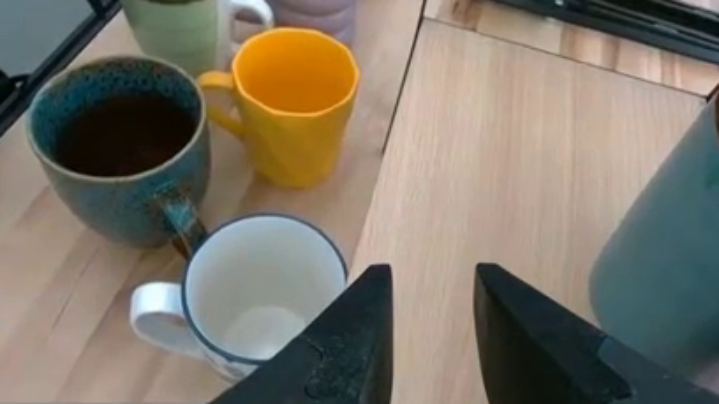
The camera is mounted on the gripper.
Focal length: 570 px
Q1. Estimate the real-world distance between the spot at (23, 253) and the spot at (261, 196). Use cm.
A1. 16.8 centimetres.

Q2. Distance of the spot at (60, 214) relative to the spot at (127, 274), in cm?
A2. 7.3 centimetres.

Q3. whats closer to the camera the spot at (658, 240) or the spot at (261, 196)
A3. The spot at (658, 240).

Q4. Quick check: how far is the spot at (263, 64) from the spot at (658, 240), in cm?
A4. 30.0 centimetres.

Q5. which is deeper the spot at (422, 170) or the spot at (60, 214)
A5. The spot at (60, 214).

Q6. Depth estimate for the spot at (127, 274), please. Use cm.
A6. 40.5 centimetres.

